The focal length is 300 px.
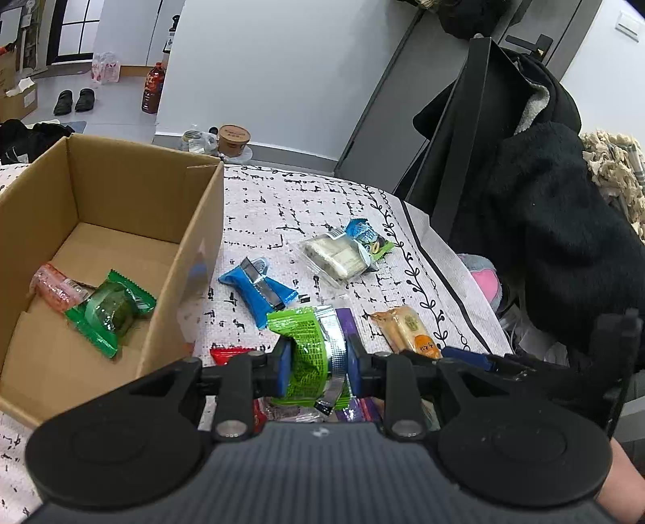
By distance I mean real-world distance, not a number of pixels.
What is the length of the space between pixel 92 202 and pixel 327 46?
47.38 inches

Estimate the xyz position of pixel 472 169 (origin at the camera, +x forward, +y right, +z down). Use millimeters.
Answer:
(353, 207, -135)

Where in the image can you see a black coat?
(544, 226)

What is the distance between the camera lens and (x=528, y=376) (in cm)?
18.4

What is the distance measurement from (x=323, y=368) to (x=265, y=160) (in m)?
1.378

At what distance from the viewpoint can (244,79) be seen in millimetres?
1040

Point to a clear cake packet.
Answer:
(337, 256)

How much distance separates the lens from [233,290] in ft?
0.833

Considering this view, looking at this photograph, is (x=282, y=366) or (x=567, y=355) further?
(x=567, y=355)

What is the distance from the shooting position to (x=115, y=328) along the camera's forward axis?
167mm

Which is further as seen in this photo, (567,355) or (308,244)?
(567,355)

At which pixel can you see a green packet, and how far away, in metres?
(111, 312), 0.166 metres

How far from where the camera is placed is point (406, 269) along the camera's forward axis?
0.342m

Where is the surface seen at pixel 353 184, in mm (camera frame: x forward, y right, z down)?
(447, 52, -129)

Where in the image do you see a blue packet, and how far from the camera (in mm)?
[258,284], 239 mm

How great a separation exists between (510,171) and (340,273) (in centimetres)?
28.0

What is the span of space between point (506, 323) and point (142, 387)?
455 mm

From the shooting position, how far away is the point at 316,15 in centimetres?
88.3

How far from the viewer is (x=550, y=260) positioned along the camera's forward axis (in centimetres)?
29.0

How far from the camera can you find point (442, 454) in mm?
48

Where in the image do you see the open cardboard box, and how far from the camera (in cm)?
(184, 258), 14.2 cm
